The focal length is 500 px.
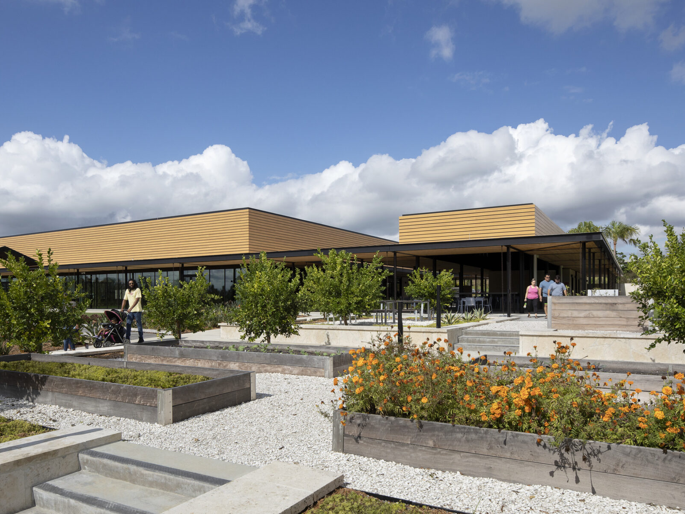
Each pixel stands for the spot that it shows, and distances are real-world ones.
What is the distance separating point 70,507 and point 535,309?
17.0m

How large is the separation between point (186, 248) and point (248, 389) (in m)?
22.3

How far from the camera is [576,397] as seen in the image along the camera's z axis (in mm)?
4077

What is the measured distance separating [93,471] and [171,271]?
28483 mm

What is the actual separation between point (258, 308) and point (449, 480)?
7.43 metres

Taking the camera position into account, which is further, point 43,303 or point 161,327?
point 161,327

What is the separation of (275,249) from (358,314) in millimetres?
14034

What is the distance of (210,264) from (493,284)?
701 inches

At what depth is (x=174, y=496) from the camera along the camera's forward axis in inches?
152

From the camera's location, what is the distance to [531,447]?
3965mm

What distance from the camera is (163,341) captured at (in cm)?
1290

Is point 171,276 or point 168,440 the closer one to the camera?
point 168,440

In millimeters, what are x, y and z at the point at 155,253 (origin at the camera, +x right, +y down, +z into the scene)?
(-11062, -208, 29497)

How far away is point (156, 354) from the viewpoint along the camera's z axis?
1057 centimetres

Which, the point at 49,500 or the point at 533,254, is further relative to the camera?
the point at 533,254

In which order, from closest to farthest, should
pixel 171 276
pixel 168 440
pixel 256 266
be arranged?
pixel 168 440 → pixel 256 266 → pixel 171 276

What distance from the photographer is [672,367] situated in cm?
717

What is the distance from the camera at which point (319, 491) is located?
3.39 meters

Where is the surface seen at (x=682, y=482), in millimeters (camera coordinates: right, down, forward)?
(2393, 1586, 3501)

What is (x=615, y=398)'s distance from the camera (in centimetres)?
416

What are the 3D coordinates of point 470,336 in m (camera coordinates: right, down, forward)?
(3.06, 1.92, 11.92)

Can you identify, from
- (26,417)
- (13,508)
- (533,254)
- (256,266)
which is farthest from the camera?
(533,254)

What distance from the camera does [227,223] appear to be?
2669 cm
